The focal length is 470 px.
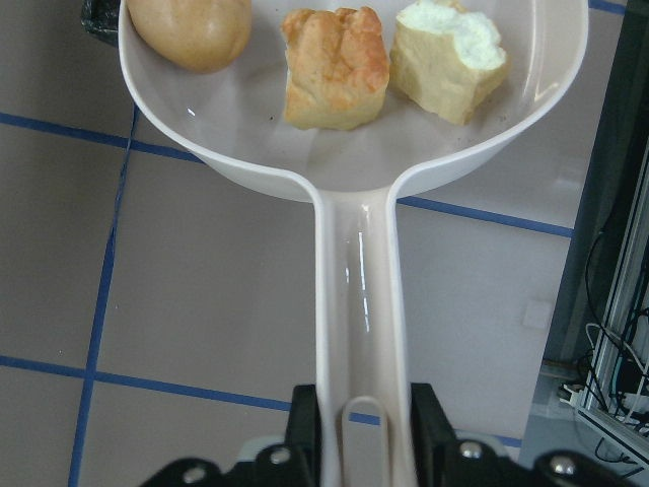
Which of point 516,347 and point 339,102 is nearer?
point 339,102

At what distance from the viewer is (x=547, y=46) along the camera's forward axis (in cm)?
21.5

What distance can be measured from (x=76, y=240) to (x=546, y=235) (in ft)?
1.551

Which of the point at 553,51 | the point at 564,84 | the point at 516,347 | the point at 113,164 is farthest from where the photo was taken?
the point at 516,347

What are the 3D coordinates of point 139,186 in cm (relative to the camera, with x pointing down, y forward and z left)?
(-5.8, 45.8, 18.1)

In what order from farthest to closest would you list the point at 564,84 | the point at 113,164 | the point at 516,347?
the point at 516,347 → the point at 113,164 → the point at 564,84

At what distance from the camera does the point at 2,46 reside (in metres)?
0.437

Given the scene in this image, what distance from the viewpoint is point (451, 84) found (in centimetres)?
22.6

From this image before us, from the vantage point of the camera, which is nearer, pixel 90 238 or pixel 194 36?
pixel 194 36

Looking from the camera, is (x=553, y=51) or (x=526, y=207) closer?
(x=553, y=51)

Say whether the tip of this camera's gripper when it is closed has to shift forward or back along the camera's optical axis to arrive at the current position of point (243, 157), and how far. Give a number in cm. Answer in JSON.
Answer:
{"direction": "forward", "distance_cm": 7.3}

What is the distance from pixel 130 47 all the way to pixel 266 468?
191mm

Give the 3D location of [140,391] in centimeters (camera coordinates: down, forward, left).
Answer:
(14.8, 47.9, 18.9)

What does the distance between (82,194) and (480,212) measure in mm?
395

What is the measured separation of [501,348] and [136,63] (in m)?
0.436

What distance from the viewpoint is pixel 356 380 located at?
14.9 cm

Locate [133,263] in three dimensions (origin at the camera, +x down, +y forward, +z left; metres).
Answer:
(0.018, 0.465, 0.190)

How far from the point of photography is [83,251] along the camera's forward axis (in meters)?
0.460

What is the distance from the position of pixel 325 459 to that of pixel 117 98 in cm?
42.5

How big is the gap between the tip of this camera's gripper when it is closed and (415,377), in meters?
0.353

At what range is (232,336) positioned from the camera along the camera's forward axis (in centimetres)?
47.8

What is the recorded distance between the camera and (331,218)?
0.532ft

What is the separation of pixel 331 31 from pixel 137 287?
1.117ft

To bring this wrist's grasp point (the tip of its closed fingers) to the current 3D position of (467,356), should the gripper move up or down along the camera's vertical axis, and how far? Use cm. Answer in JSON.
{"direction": "down", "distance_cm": 5.9}

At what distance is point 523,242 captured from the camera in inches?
19.19

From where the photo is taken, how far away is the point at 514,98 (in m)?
0.225

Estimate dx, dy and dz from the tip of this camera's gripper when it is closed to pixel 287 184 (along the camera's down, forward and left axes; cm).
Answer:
(-8.0, 1.1, 2.6)
